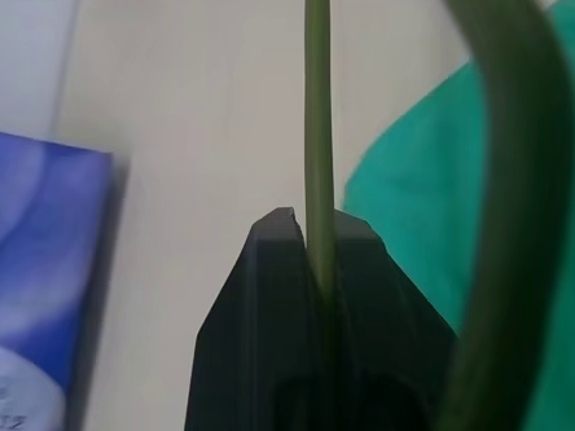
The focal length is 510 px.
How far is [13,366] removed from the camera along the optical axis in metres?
0.340

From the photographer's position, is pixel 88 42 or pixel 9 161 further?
pixel 88 42

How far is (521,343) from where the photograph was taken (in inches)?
4.22

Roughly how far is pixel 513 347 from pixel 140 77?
412 millimetres

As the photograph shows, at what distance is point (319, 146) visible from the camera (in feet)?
0.300

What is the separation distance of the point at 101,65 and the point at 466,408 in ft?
1.733

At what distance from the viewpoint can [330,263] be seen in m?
0.074

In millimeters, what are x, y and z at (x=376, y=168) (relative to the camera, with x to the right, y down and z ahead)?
(39, -21, 225)

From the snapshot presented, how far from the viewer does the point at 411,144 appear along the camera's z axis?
0.215 metres

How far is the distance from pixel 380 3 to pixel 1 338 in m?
0.321

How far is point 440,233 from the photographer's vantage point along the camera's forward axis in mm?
197

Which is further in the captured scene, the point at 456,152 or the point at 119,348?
the point at 119,348

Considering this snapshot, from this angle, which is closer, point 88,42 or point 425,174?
point 425,174

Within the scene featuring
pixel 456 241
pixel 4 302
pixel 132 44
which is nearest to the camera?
pixel 456 241

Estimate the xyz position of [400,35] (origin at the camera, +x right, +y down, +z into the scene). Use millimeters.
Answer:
(56, -89, 247)

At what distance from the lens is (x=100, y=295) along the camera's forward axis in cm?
40.2

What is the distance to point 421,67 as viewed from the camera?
0.771 ft

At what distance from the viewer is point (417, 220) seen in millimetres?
205

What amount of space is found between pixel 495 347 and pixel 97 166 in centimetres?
35.0

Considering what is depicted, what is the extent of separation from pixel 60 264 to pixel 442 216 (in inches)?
10.93

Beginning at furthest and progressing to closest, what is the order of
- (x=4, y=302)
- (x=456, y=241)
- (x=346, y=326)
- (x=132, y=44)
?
(x=132, y=44) → (x=4, y=302) → (x=456, y=241) → (x=346, y=326)

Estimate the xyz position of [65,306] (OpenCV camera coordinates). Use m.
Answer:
(-0.158, 0.064, 0.357)

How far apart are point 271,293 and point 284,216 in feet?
0.067
